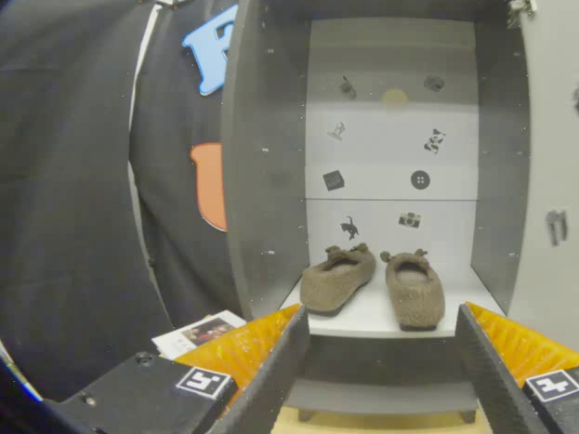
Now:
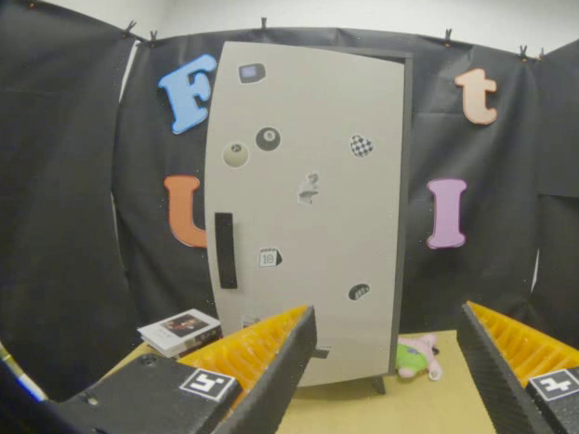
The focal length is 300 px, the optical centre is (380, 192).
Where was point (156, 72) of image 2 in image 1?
[180, 34]
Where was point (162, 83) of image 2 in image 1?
[186, 41]
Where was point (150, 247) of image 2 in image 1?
[175, 233]
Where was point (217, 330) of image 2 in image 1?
hidden
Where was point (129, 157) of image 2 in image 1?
[149, 128]
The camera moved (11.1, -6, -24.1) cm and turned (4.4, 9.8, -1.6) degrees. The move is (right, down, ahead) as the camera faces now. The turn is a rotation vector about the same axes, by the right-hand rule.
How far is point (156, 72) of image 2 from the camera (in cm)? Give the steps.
In image 1: (180, 34)
Lens distortion: too large to triangulate
Estimated depth ≈ 95.9 cm
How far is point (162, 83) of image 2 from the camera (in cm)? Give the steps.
In image 1: (186, 41)
Lens distortion: too large to triangulate
Estimated depth ≈ 96.8 cm
